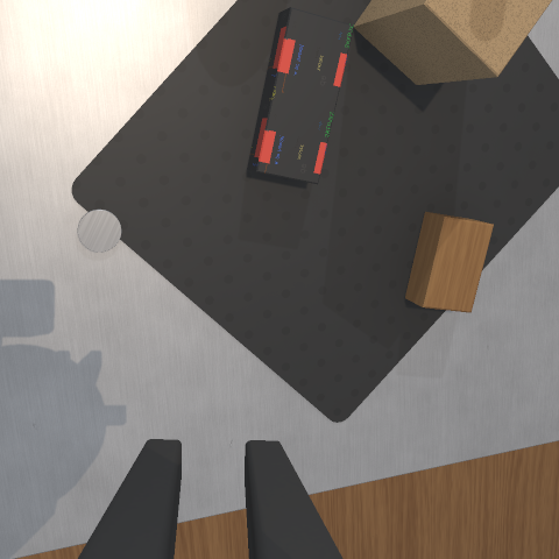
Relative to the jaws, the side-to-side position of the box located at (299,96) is 4.8 centimetres to the right.
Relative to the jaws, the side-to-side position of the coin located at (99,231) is 7.1 centimetres to the left.
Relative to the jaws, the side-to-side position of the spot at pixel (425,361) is 15.1 centimetres to the right.
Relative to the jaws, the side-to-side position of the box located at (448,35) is 12.0 centimetres to the right.
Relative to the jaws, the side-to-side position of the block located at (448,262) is 15.2 centimetres to the right.
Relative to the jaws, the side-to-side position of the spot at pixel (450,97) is 15.4 centimetres to the right.
